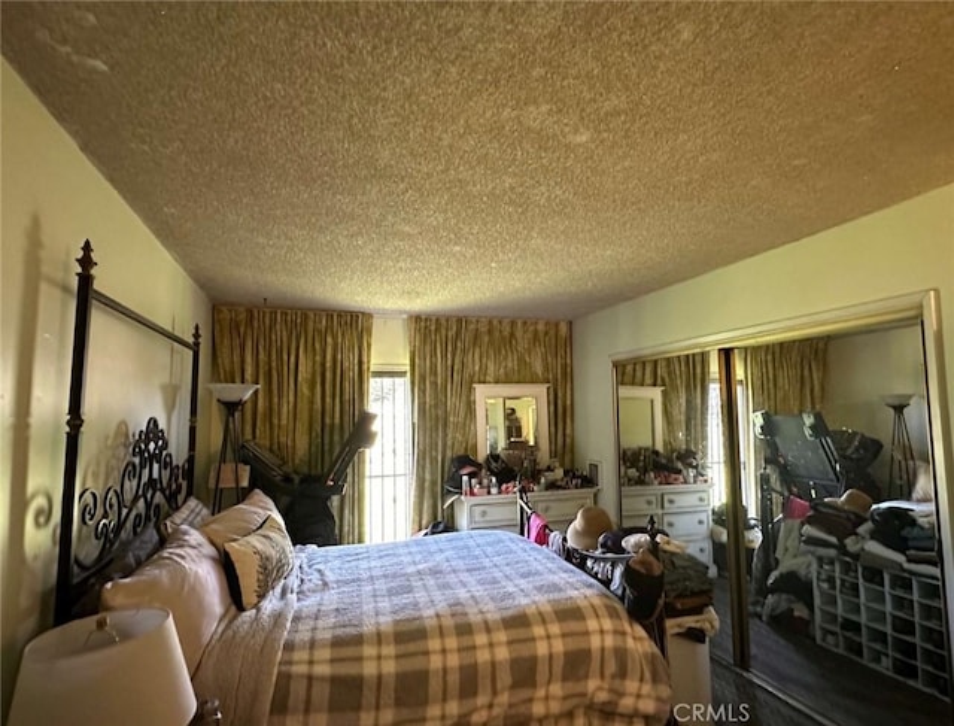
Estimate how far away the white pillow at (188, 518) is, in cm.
235.0
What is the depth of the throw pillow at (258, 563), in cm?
204.9
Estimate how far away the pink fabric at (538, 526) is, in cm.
313.5
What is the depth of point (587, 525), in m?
2.81
